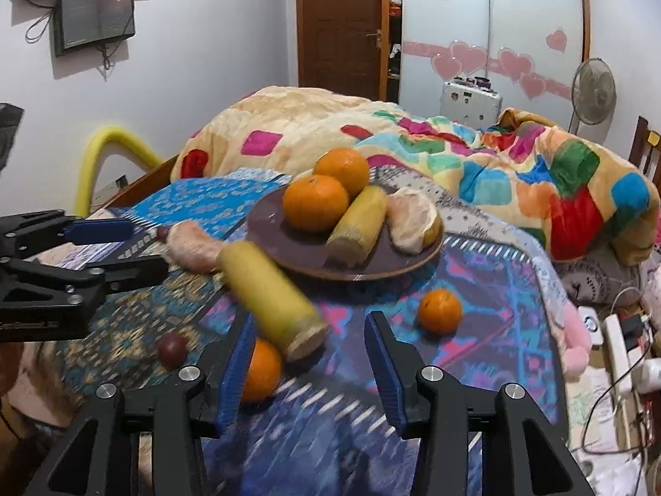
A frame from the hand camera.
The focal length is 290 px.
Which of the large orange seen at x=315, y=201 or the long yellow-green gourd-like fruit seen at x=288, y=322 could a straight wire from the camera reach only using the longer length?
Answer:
the large orange
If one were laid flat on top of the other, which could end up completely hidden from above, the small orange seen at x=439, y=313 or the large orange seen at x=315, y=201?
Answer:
the small orange
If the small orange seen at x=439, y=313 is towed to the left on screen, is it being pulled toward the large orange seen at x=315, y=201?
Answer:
yes
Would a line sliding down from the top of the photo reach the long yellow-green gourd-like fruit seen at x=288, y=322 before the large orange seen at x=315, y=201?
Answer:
no
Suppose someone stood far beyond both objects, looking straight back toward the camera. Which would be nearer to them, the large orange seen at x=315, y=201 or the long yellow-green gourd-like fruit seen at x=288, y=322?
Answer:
the large orange
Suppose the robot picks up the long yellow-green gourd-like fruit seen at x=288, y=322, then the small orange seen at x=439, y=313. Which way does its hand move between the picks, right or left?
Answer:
right
